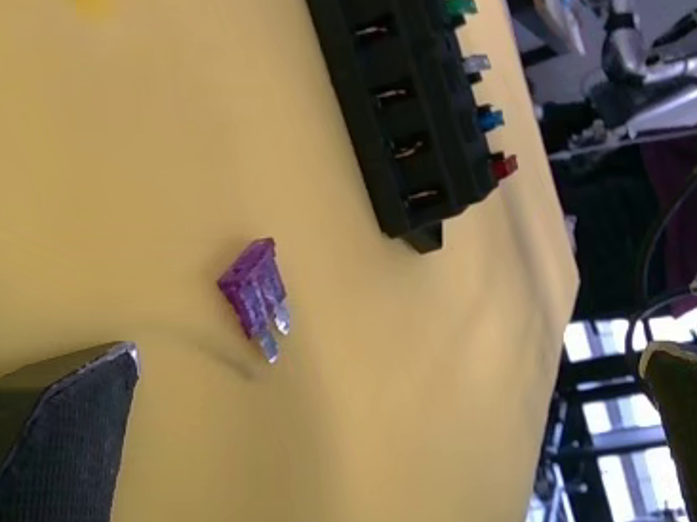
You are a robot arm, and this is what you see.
what is distance of the spot at (357, 84) to the camera
[meters] Roughly is fine. Answer in JSON. -> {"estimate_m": 0.21}
How far are the spot at (459, 372) and the spot at (275, 439) from each other (meters)? Roughly is fine. Answer in JSON. -> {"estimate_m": 0.13}
farther from camera: the spot at (2, 252) or the spot at (385, 96)? Answer in JSON. -> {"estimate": "spot at (385, 96)"}
How far off is the spot at (2, 252) from the spot at (10, 46) (meters)? Roughly is fine. Answer in JSON. -> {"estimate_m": 0.03}
Which object, the spot at (10, 46) or the spot at (275, 439), has more distance to the camera? Answer in JSON. -> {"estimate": "spot at (275, 439)"}
